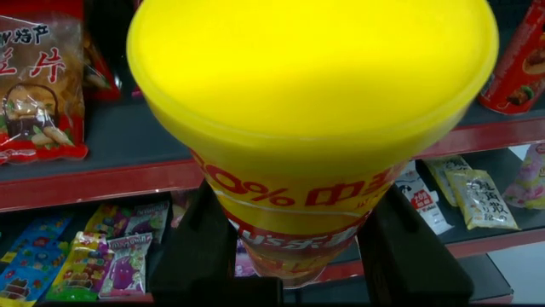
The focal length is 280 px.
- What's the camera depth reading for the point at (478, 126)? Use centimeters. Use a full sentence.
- Judging by eye, the point at (478, 126) is 37.3 centimetres from the camera.
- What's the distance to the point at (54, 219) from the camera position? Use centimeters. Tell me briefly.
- The point at (54, 219) is at a depth of 76.9 centimetres.
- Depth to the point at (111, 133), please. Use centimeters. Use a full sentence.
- Seen from the camera, the point at (111, 133) lies at a depth of 39.4 centimetres.
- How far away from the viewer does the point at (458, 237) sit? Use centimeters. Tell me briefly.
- The depth of the point at (458, 237) is 71.5 centimetres.
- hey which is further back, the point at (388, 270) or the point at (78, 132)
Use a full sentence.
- Depth comparison of the point at (388, 270) and the point at (78, 132): the farther is the point at (78, 132).
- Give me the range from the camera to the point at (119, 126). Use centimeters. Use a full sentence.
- Judging by eye, the point at (119, 126) is 40.6 centimetres from the camera.
